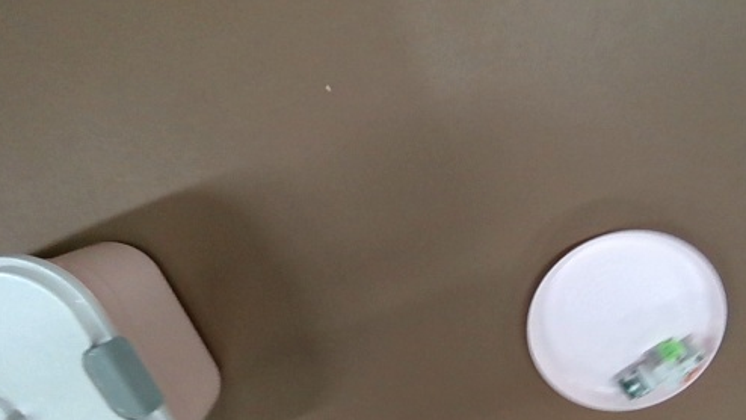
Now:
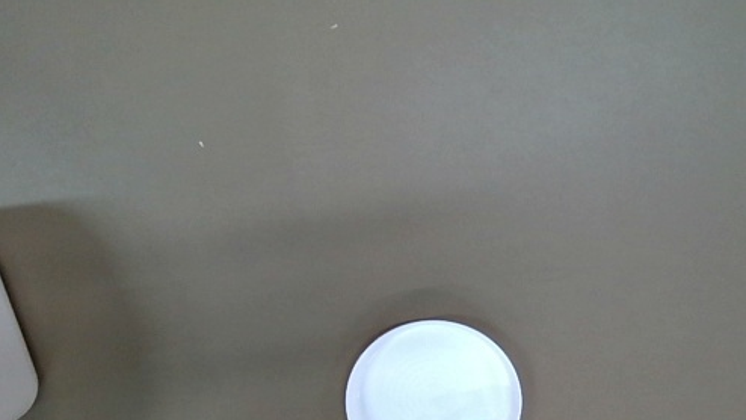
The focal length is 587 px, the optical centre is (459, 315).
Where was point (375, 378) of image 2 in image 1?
[555, 306]
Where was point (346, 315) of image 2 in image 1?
[514, 245]
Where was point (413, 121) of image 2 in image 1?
[558, 3]
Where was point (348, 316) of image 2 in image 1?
[516, 246]
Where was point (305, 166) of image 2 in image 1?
[444, 87]
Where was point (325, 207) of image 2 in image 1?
[473, 129]
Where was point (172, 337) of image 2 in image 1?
[337, 303]
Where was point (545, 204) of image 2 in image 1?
[731, 69]
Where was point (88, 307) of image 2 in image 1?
[249, 288]
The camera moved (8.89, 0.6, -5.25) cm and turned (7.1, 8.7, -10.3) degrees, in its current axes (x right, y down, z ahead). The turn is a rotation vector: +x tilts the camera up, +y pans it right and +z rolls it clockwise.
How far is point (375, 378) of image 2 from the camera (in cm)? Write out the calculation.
In image 1: (555, 306)
Lens distortion: small
Corrected for the turn = (555, 306) rotated by (-7.1, -8.7, 10.3) degrees = (459, 388)
Disparity in x = 459 - 375 = 84 px
Pixels from centre = 459 - 459 = 0 px
Depth = (focal length * move right - pixels from centre * move ahead) / disparity = (587 * 8.89 - 0 * (-5.25)) / 84 = (5218.43 - 0) / 84 = 5218.43 / 84 = 62.1 cm
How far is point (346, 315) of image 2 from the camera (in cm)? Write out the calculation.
In image 1: (514, 245)
Lens distortion: small
Corrected for the turn = (514, 245) rotated by (-7.1, -8.7, 10.3) degrees = (430, 321)
Disparity in x = 430 - 346 = 84 px
Pixels from centre = 430 - 459 = -29 px
Depth = (focal length * move right - pixels from centre * move ahead) / disparity = (587 * 8.89 - (-29) * (-5.25)) / 84 = (5218.43 - 152.25) / 84 = 5066.18 / 84 = 60.3 cm
